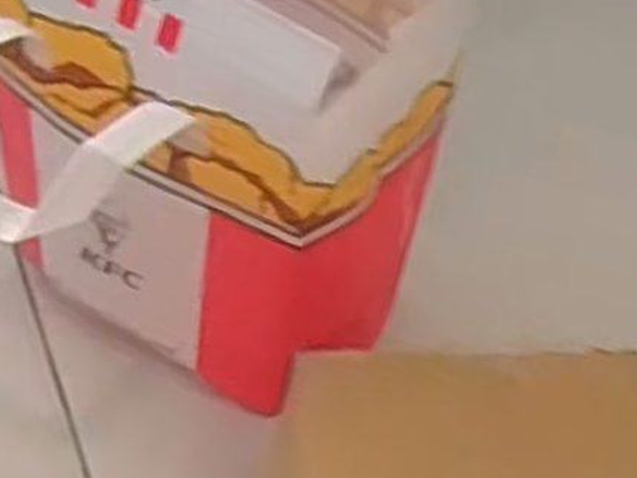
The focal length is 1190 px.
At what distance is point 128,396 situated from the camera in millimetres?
809

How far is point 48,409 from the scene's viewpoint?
81.0 cm

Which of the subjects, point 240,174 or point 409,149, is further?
point 409,149

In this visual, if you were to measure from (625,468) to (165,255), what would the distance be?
0.300 m

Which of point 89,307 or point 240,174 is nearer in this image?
point 240,174

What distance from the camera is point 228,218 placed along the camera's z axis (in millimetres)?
677

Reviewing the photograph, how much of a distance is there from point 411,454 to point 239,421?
23.9 centimetres

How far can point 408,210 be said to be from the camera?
0.782 metres

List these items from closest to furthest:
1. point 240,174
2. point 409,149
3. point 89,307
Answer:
point 240,174
point 409,149
point 89,307

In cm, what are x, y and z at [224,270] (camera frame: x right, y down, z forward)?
(-5.7, 1.9, 71.2)

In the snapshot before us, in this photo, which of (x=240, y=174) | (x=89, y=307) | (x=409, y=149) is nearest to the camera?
(x=240, y=174)

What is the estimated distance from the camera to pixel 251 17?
0.592 m

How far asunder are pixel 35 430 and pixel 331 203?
29.0cm

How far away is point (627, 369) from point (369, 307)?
212mm

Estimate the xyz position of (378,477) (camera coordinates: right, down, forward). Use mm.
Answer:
(27, 111, 560)

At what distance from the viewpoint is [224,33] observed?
60.1cm

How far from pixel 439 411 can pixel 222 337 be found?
0.215 metres

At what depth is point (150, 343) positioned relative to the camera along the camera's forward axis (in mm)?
810

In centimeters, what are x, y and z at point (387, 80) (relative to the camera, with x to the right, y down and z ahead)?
(3.7, -8.6, 64.5)

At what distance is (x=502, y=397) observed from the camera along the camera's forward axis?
0.597 meters

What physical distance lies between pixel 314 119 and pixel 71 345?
31.5 centimetres

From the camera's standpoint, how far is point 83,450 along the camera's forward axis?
2.606ft
